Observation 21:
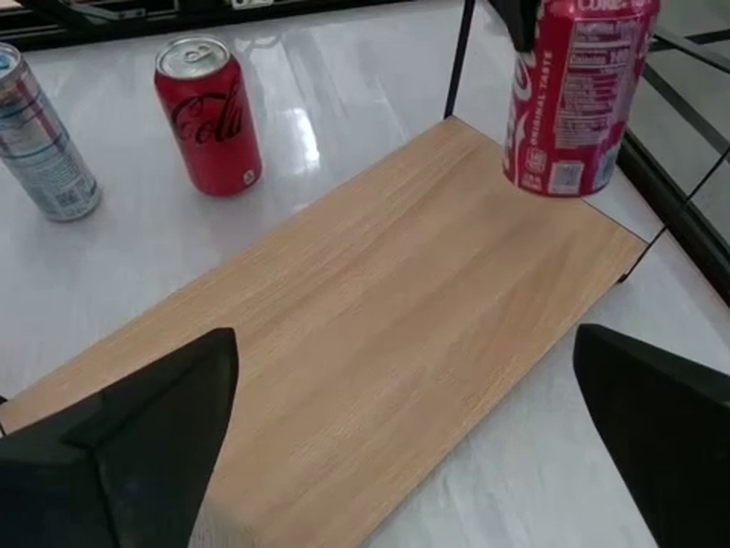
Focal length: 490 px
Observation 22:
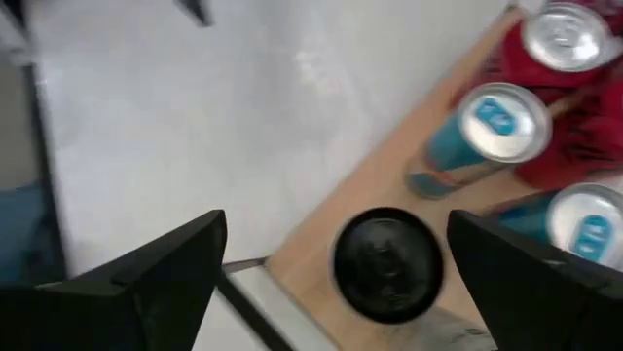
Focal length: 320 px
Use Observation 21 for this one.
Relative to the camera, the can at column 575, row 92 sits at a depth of 26.5 cm.
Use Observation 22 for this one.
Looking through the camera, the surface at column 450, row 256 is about 29.3 cm away.
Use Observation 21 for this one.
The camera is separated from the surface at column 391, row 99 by 54.0 cm.
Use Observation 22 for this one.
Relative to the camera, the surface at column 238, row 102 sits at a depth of 39.4 cm.
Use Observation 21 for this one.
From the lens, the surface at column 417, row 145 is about 42.6 cm away.
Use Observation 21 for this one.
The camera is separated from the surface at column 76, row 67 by 57.0 cm.
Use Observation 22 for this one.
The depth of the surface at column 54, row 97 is 40.7 cm.
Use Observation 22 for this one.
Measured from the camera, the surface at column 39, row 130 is 39.8 cm away.
